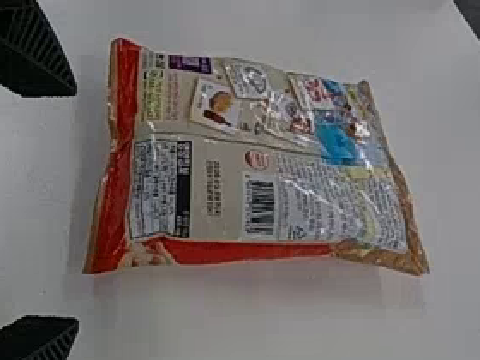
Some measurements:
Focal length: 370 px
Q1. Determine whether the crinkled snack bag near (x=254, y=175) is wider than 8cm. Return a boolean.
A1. True

